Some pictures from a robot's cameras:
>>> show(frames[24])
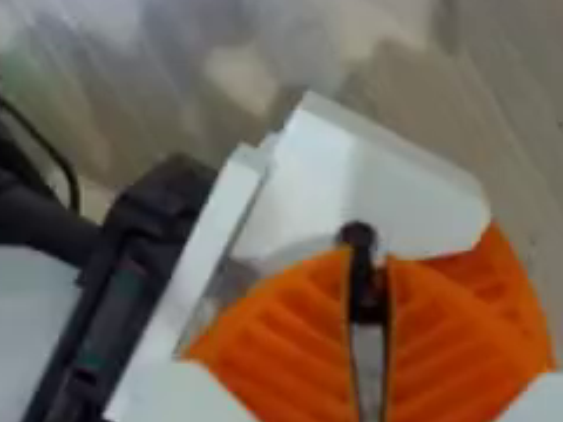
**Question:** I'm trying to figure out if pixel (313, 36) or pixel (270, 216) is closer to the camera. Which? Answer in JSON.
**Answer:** {"answer": "pixel (270, 216)"}

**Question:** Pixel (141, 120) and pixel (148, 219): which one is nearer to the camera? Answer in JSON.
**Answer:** {"answer": "pixel (148, 219)"}

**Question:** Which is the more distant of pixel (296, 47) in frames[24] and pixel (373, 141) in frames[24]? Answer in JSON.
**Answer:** {"answer": "pixel (296, 47) in frames[24]"}

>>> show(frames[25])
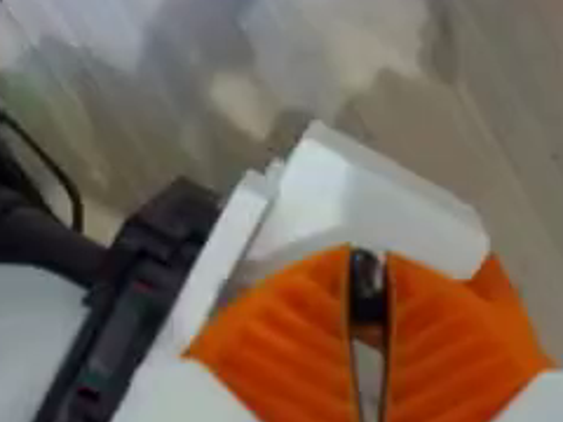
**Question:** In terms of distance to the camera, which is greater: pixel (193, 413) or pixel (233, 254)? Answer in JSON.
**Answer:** {"answer": "pixel (233, 254)"}

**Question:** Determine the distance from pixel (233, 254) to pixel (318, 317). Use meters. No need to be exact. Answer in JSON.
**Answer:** {"answer_m": 0.04}

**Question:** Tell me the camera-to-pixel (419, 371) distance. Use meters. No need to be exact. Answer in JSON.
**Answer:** {"answer_m": 0.14}

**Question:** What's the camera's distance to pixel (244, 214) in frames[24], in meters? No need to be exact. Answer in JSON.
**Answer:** {"answer_m": 0.20}

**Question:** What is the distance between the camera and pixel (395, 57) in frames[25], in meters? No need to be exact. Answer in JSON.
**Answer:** {"answer_m": 0.36}

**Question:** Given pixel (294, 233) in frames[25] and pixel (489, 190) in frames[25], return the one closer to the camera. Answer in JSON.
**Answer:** {"answer": "pixel (294, 233) in frames[25]"}

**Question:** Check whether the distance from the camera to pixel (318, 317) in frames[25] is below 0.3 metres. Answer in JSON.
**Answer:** {"answer": true}

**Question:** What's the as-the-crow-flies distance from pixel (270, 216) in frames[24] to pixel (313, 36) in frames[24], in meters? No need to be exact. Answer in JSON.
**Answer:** {"answer_m": 0.18}

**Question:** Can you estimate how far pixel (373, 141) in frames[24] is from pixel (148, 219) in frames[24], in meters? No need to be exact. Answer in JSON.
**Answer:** {"answer_m": 0.05}

